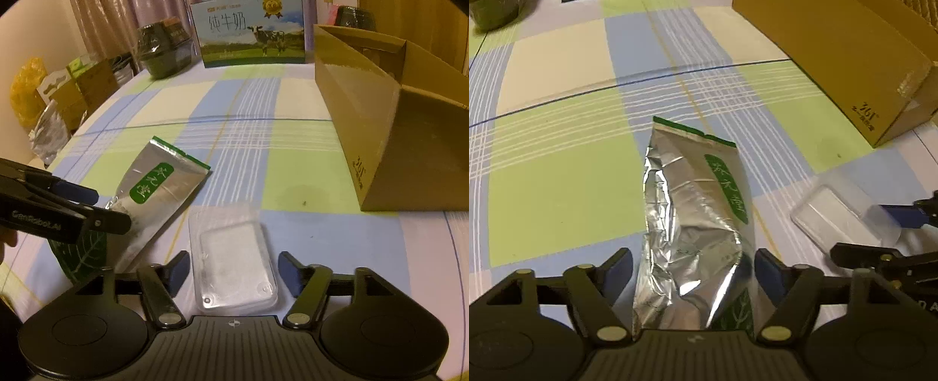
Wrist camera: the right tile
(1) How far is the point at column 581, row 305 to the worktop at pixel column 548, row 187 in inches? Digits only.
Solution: 6.8
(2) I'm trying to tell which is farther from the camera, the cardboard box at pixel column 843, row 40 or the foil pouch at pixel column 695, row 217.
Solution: cardboard box
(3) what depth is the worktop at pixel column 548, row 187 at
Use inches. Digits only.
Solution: 8.3
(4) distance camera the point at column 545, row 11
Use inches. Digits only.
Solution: 14.2
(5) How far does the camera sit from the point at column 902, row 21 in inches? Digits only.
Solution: 12.3
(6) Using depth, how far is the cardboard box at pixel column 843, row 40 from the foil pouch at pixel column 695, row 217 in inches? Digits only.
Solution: 10.7
